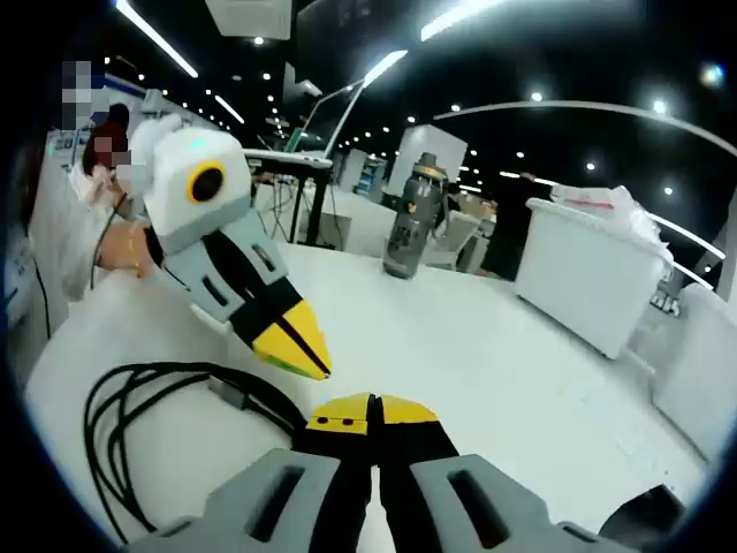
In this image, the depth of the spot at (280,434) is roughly 119 millimetres.
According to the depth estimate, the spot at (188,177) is 93 millimetres from the camera.
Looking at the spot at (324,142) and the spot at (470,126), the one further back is the spot at (470,126).
